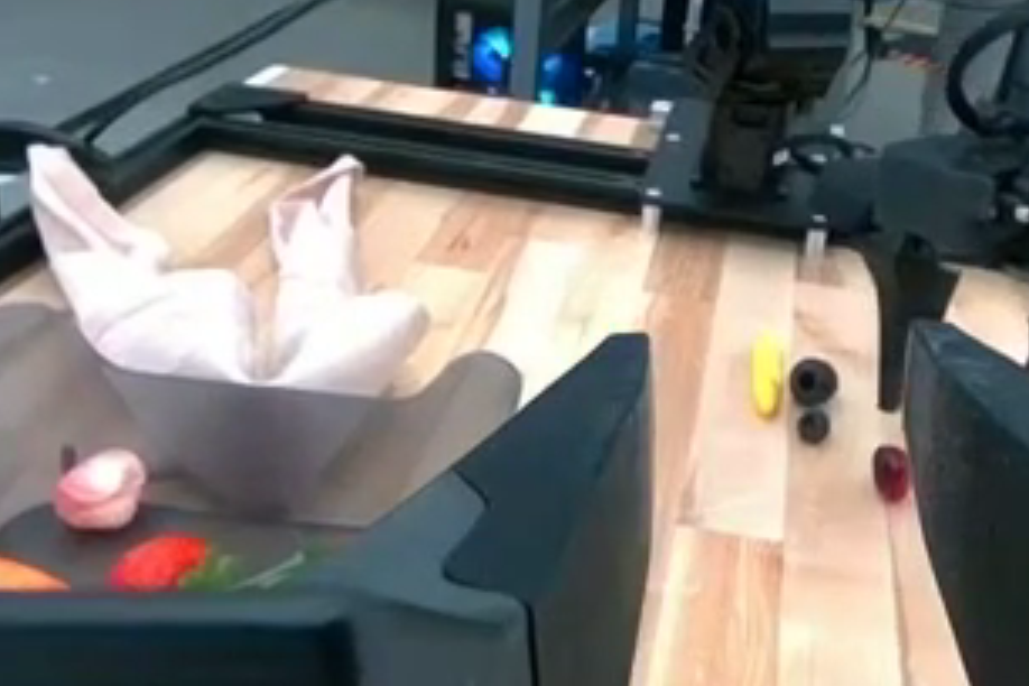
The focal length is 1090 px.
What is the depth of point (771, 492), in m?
0.471
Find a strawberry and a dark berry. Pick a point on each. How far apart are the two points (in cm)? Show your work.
Strawberry: at (159, 559), depth ~ 34.6 cm
Dark berry: at (815, 374), depth ~ 53.0 cm
Gap across the image ~ 23.5 cm
Depth gap = 53.0 - 34.6 = 18.4 cm
Distance = sqrt(gap across the image**2 + depth gap**2) = sqrt(23.5**2 + 18.4**2) = 29.8 cm
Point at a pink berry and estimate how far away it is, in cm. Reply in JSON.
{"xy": [882, 475], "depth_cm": 47.5}
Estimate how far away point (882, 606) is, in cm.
41.6
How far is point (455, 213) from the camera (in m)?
0.692
